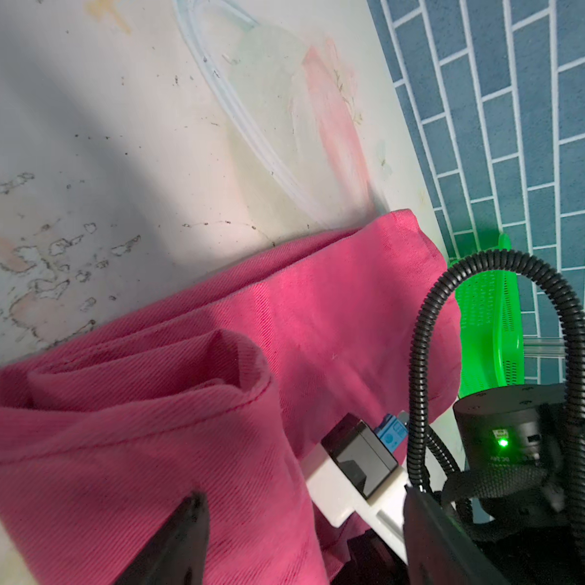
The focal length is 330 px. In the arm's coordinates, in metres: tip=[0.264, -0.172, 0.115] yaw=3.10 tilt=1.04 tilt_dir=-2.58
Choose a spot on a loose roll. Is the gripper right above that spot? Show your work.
Loose roll: at (152, 374)
Spot straight below the gripper: (127, 433)
Error right in the image ≈ -0.002 m
Error up in the image ≈ 0.028 m
Image right, in the arm's axes = (cos(yaw), sin(yaw)) = (cos(3.10), sin(3.10)) = (-0.999, 0.042)
Image up, in the arm's axes = (-sin(yaw), cos(yaw)) = (-0.042, -0.999)
Move = error right · image right + error up · image up = -0.002 · (-0.999, 0.042) + 0.028 · (-0.042, -0.999) = (0.001, -0.028) m
New position = tip + move = (0.264, -0.172) + (0.001, -0.028) = (0.265, -0.200) m
Length of the move = √(0.001² + (-0.028)²) = 0.028 m
Lined up (within 0.02 m)? 0.028 ≥ 0.02, so no
